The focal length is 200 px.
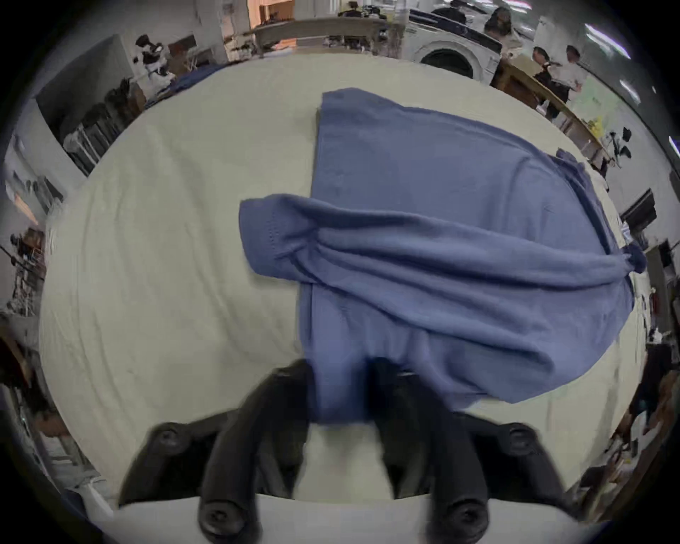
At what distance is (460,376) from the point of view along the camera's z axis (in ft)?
0.29

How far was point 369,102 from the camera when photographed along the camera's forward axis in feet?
0.53

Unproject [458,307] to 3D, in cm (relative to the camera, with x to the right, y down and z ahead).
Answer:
(6.3, 1.9, 9.6)

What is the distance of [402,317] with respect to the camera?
0.310ft

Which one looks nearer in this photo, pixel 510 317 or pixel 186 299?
pixel 510 317

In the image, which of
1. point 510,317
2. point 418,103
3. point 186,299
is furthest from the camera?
point 418,103

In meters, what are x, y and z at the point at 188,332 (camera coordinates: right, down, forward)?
(-0.097, 0.038, 0.103)

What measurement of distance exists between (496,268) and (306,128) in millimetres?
207

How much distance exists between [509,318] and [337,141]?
18.1 centimetres

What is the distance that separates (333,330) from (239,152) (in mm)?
184

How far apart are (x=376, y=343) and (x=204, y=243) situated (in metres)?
0.13

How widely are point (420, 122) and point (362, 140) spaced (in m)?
0.06

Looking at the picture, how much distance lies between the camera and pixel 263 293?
116 millimetres

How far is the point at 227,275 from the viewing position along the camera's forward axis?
0.381 feet

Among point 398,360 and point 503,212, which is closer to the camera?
point 398,360

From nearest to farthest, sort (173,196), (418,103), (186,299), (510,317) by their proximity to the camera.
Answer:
(510,317) → (186,299) → (173,196) → (418,103)

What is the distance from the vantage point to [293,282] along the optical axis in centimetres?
10.4

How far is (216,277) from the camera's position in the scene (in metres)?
0.12

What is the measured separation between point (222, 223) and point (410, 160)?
144mm

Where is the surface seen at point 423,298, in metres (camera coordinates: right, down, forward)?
(0.043, 0.013, 0.098)

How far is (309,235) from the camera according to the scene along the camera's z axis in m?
0.10

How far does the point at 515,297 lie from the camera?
9.3 cm
